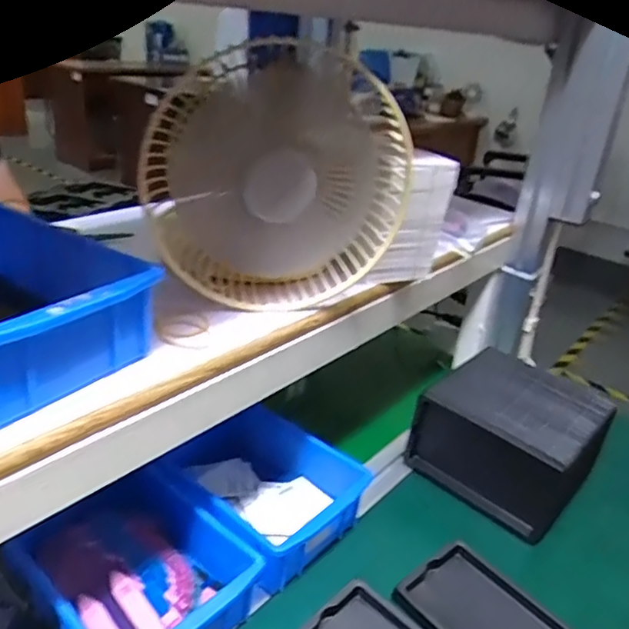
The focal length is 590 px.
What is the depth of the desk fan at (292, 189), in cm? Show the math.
Edges: (138, 174), (411, 174)
True size ~ 21.8 cm
Size in pixels = 411 - 138 = 273 px
Distance = focal length * true size / size in pixels = 590 * 21.8 / 273 = 47.1 cm
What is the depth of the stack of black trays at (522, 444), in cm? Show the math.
Edges: (427, 387), (581, 485)
True size ~ 20.4 cm
Size in pixels = sqrt((581 - 427)**2 + (485 - 387)**2) = 183 px
Distance = focal length * true size / size in pixels = 590 * 20.4 / 183 = 65.8 cm
